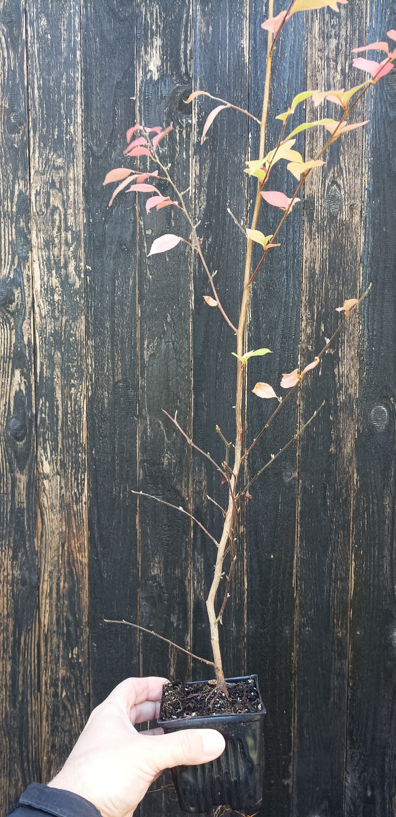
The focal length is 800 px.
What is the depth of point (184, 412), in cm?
91.9
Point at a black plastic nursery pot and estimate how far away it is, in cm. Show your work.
Pixel: (226, 768)
Opposite edges: (207, 810), (252, 675)
Size in the image = sqrt((252 - 207)**2 + (810 - 675)**2) = 142 px
Physical size ~ 12.6 cm
Distance from the camera = focal length * physical size / size in the image = 800 * 12.6 / 142 = 71.0 cm
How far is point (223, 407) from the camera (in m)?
0.92
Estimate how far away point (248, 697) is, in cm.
71.8
